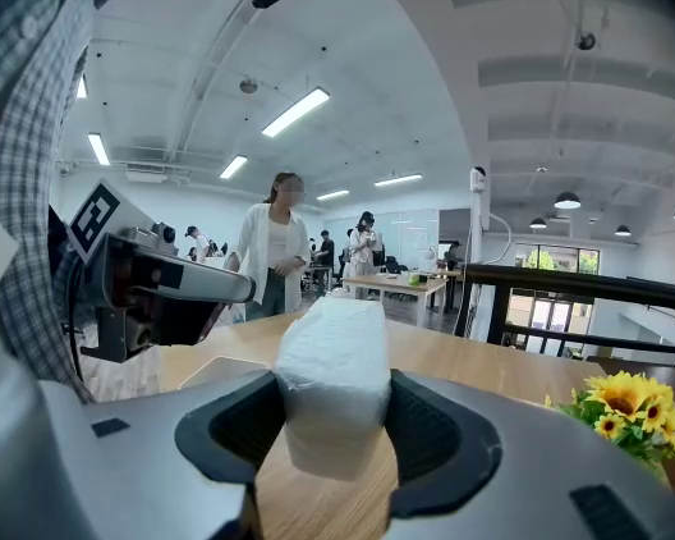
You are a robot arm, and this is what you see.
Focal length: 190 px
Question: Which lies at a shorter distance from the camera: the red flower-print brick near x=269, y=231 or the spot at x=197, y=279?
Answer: I can't tell, because I don't see any red flower-print brick.

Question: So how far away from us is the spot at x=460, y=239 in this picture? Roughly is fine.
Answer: about 4.5 m

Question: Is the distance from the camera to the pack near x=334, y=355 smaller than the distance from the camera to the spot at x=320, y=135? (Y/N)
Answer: Y

